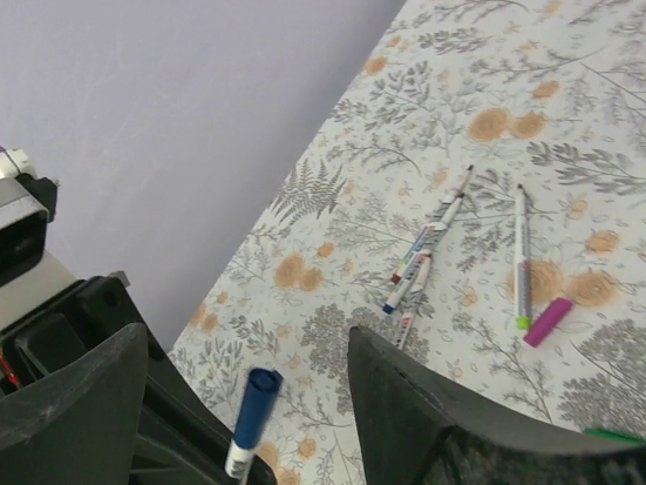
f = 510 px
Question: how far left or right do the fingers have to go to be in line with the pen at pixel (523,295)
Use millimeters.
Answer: right 214 mm

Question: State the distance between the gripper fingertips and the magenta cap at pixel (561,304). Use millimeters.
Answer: about 322 mm

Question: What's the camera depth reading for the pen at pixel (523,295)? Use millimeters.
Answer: about 394 mm

